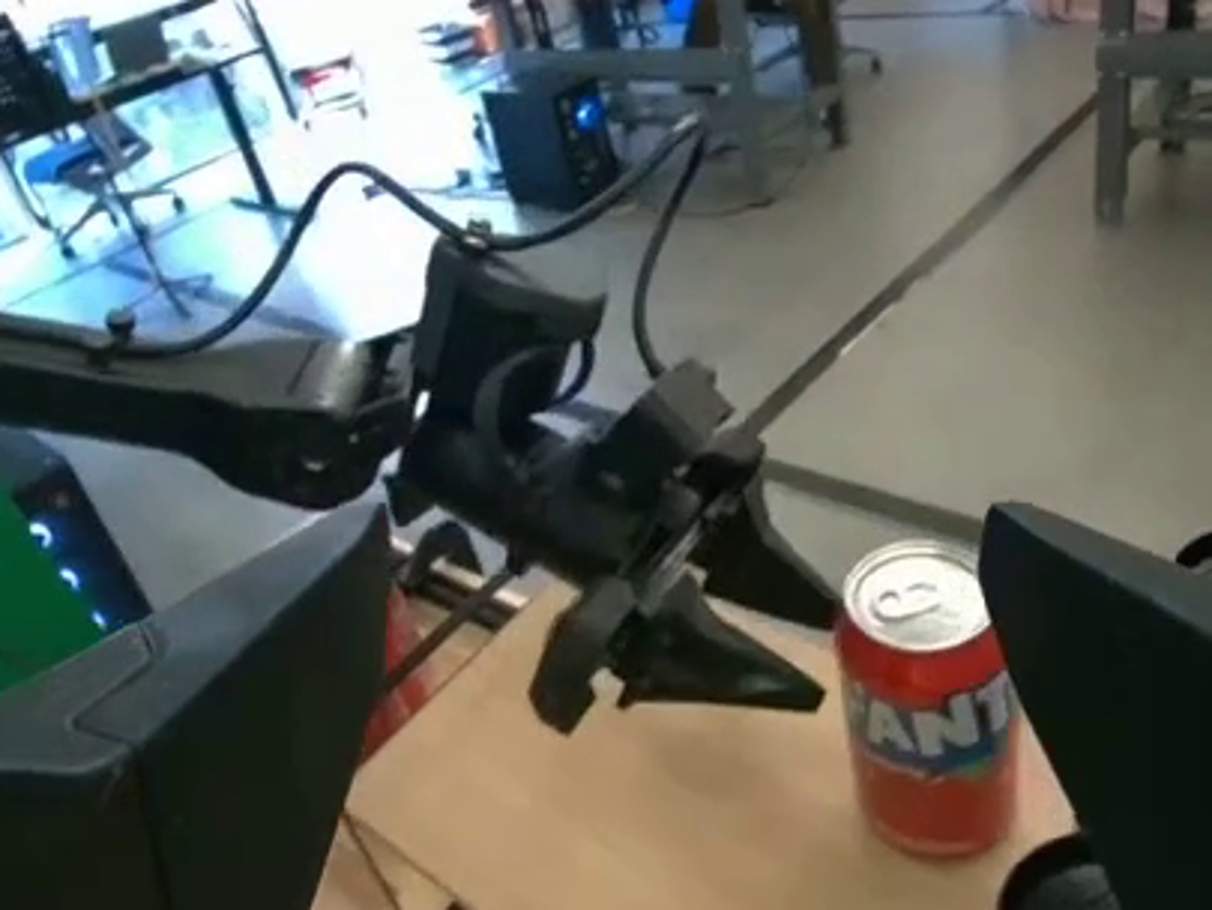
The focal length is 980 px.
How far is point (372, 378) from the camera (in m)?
0.43
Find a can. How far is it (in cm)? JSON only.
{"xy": [920, 663], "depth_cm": 33.7}
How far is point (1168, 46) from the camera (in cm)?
265.2
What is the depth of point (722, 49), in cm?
325.6
